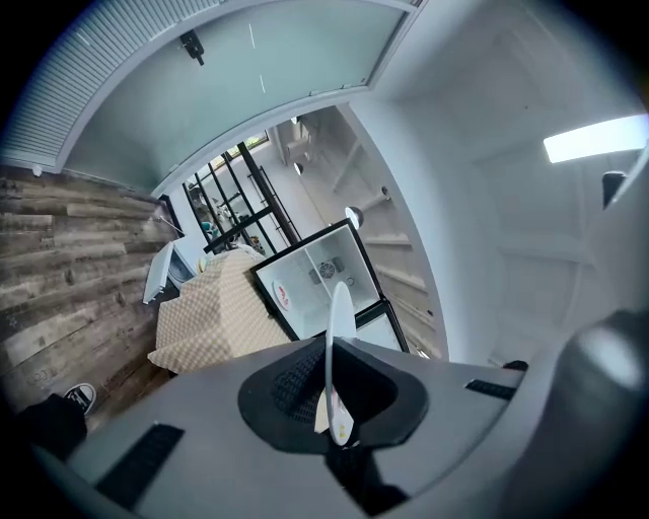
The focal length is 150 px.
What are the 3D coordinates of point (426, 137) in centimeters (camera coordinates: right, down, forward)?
(125.3, -155.5, 140.1)

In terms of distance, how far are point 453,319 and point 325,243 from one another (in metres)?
2.282

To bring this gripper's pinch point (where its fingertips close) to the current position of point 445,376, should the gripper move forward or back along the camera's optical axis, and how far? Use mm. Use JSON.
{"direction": "back", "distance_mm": 63}

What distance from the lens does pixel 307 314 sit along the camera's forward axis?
0.836m

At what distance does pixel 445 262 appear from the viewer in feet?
5.276

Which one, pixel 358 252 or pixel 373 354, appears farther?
pixel 358 252

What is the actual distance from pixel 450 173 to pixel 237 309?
250.2cm

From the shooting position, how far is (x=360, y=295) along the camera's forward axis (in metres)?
0.775

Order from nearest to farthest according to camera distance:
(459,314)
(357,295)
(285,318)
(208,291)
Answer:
(208,291)
(285,318)
(357,295)
(459,314)

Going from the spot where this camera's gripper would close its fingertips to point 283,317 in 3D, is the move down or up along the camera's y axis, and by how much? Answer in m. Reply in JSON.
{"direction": "down", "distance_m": 0.193}

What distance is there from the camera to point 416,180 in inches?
56.79

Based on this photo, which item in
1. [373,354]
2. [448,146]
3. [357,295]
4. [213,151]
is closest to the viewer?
[373,354]

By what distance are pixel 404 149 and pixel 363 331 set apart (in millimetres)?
1879

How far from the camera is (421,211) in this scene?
1488mm

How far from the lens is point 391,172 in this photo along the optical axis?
54.73 inches

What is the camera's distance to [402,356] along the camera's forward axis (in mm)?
71

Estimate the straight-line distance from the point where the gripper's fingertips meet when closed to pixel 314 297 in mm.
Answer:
760

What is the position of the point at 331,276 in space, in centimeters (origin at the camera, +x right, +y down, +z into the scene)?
(2.7, 8.4, 84.4)

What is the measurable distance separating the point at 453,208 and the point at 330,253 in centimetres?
184.1

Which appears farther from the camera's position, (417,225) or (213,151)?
(417,225)

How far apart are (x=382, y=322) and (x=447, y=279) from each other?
5.365ft

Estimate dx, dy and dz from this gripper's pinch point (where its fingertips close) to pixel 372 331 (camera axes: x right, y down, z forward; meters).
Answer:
(0.200, 0.265, 0.527)

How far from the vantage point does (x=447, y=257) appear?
1607 mm

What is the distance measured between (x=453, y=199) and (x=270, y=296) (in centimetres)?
226.0

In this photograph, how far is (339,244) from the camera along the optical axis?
0.830m

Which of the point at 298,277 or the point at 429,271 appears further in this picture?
the point at 429,271

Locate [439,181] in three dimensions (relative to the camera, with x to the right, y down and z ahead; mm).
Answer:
(1368, -960, 1482)
